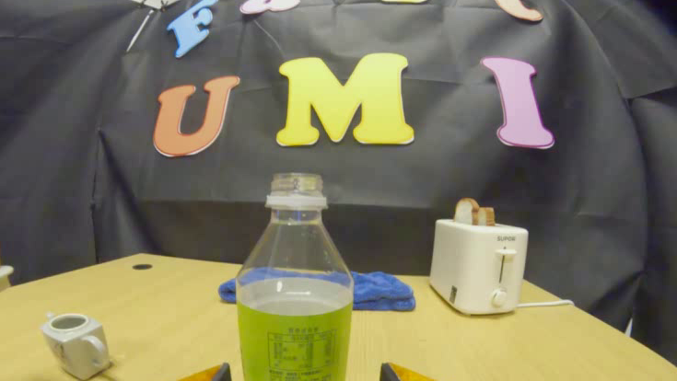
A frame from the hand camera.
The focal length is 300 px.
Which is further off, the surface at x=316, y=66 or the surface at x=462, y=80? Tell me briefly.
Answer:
The surface at x=316, y=66 sits farther back.
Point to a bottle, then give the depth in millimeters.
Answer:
x=295, y=335, 117 millimetres
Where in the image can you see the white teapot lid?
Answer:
I'd need a view that shows the white teapot lid, and this one doesn't.
